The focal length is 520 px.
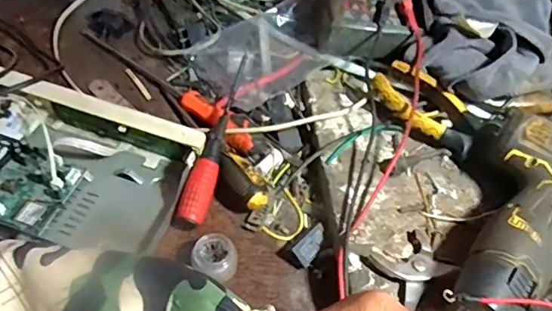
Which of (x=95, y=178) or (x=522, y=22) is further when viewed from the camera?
(x=522, y=22)

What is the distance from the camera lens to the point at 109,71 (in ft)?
1.796

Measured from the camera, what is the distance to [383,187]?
43.6 centimetres

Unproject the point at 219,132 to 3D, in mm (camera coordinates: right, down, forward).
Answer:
(-48, -18, 454)

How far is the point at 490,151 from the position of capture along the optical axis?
452 millimetres

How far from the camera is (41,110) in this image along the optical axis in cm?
47.1

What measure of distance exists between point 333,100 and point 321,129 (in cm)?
4.6

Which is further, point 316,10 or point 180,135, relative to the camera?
point 316,10

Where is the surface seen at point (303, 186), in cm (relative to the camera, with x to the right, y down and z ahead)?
(2.5, 2.9, 46.6)

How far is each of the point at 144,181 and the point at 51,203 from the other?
0.077m

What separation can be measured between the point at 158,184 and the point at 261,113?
12.0cm

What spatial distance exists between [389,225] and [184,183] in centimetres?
16.9

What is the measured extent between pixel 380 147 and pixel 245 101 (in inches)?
5.43

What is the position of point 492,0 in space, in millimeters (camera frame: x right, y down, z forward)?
(204, -143, 514)

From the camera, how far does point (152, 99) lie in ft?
1.725

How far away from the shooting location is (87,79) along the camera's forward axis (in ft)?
1.733

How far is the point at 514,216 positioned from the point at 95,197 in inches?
12.88

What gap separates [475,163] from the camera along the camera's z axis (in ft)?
1.496

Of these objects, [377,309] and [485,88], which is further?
[485,88]

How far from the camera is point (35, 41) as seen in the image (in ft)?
1.840

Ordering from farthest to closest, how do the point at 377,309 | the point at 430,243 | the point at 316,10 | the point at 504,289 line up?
1. the point at 316,10
2. the point at 430,243
3. the point at 504,289
4. the point at 377,309

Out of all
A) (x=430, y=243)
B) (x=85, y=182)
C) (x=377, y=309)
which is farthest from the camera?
(x=85, y=182)

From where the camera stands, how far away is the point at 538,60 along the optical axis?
50.7 cm
